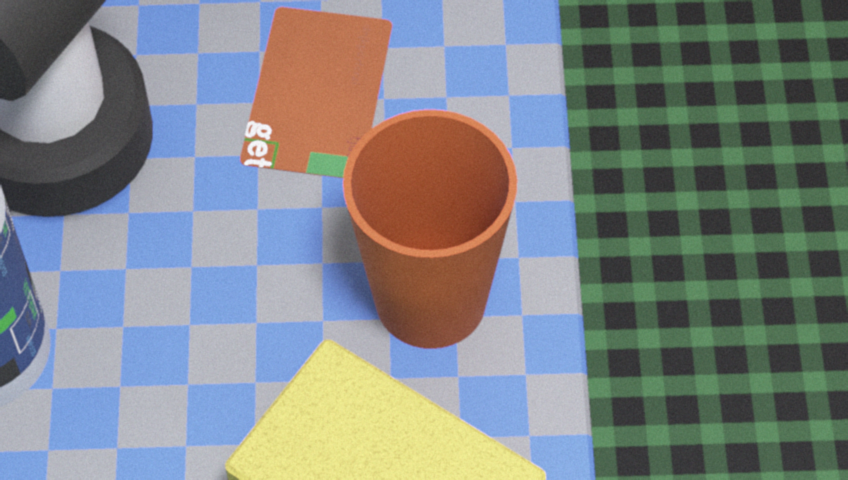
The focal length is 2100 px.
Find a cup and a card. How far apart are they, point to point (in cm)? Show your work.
Cup: pixel (430, 207), depth: about 85.7 cm
Card: pixel (315, 91), depth: about 92.8 cm
Offset across the image: about 7.3 cm
Depth offset = 92.8 - 85.7 = 7.1 cm
Distance = sqrt(offset across the image^2 + depth offset^2) = sqrt(7.3^2 + 7.1^2) = 10.2 cm
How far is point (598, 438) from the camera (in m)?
1.548
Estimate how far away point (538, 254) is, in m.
0.887
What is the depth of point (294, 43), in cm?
94.2
